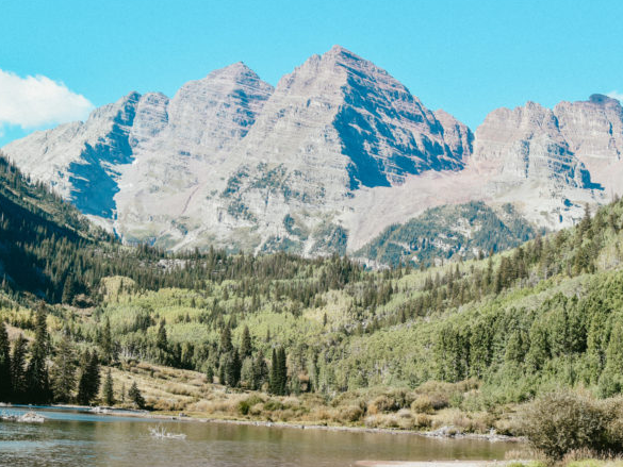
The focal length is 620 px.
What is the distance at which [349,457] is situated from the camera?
73653 millimetres

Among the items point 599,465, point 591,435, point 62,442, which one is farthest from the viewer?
point 62,442

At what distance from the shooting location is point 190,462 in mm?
63061

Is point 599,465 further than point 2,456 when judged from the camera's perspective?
No

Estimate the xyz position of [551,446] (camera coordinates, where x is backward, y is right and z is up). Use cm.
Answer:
(-5190, 2012, -1786)

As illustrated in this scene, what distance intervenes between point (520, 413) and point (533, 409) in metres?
5.43

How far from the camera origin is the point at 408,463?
68.9 meters

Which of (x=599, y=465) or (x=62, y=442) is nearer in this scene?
(x=599, y=465)

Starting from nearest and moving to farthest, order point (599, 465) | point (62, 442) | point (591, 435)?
1. point (599, 465)
2. point (591, 435)
3. point (62, 442)

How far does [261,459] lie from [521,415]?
2963cm

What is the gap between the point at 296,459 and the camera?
70.6 m

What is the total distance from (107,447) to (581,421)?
5091 cm

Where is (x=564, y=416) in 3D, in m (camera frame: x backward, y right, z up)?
(-50.57, 20.74, -14.97)

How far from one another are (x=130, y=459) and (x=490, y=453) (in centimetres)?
4534

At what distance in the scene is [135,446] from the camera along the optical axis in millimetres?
73783

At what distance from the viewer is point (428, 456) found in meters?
76.4

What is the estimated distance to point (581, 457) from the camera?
5044cm

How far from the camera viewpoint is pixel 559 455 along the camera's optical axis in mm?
51747

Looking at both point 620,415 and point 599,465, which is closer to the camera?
point 599,465

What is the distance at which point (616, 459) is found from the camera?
49071 millimetres

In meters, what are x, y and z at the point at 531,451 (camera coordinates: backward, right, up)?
(-54.93, 19.60, -19.38)

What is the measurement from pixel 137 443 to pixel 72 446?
32.8 ft

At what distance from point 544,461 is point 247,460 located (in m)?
31.7
